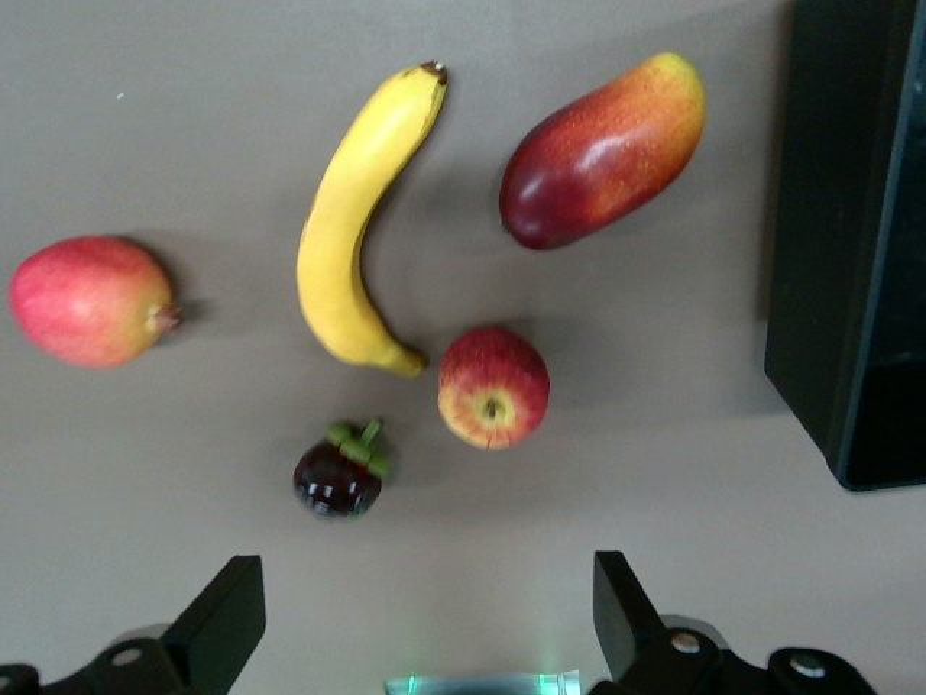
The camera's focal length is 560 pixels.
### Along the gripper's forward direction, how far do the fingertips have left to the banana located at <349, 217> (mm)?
157 millimeters

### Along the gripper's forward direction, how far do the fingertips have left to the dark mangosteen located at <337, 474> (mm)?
216 millimeters

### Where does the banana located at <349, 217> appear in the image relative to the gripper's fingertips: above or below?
above

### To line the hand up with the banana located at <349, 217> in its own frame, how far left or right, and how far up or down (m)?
0.055 meters left, 0.124 meters up

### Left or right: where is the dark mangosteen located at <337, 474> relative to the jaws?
left

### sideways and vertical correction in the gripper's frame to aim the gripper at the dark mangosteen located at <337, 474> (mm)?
79 millimeters left, 39 millimeters down

